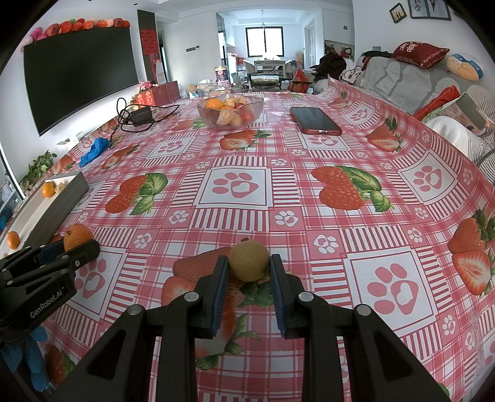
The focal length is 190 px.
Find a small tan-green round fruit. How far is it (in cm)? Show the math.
Pixel: (248, 257)
Opposite edges: (228, 261), (269, 261)
Apparent span = 269 − 228 = 41 px
Actual span ≈ 2.5 cm
Distance = focal length × actual span ÷ apparent span = 190 × 2.5 ÷ 41 = 11.6 cm
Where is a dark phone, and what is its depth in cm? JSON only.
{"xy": [312, 120], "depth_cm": 32.2}
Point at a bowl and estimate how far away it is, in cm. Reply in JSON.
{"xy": [225, 119], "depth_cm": 29.6}
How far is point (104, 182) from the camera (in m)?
0.238
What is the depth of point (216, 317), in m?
0.071
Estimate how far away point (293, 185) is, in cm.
19.2
